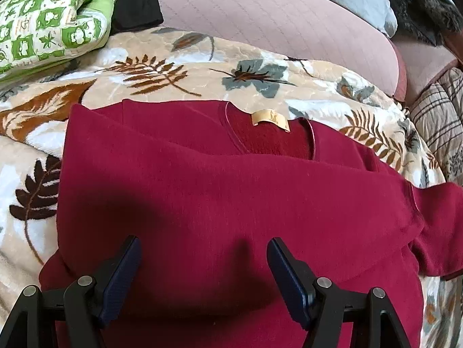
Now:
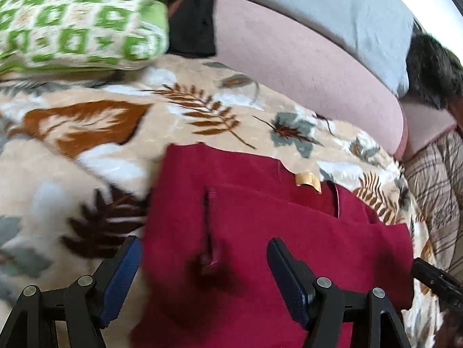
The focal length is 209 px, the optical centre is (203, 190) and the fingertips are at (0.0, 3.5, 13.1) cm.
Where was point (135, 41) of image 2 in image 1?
[72, 30]
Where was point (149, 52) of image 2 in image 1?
[89, 36]
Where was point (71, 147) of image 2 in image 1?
[21, 132]
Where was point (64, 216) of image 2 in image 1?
[14, 189]
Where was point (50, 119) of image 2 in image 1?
[9, 115]
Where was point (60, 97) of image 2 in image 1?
[21, 96]
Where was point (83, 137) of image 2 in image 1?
[30, 121]
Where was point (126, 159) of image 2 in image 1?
[60, 130]
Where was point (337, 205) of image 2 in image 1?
[312, 142]
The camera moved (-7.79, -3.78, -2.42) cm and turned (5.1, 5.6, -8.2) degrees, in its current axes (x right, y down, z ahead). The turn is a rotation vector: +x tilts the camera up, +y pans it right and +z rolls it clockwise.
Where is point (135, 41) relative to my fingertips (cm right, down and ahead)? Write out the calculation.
Same point in image 1: (72, 30)
Lens distortion: too large to triangulate
Depth ≈ 20.5 cm
Right of the camera ≈ -8.7 cm
Down from the camera ≈ -18.8 cm
From the fingertips = (right, down, depth) - fingertips = (-8.7, -18.8, 20.5) - (0.0, 3.5, 13.1) = (-8.7, -22.3, 7.4) cm
Would closing now pinch that exact spot? no
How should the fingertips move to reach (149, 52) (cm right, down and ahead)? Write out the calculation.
Same point in image 1: (89, 36)
Lens distortion: too large to triangulate
Depth ≈ 22.9 cm
Right of the camera ≈ -7.3 cm
Down from the camera ≈ -18.4 cm
From the fingertips = (right, down, depth) - fingertips = (-7.3, -18.4, 22.9) - (0.0, 3.5, 13.1) = (-7.3, -21.9, 9.8) cm
Would closing now pinch that exact spot? no
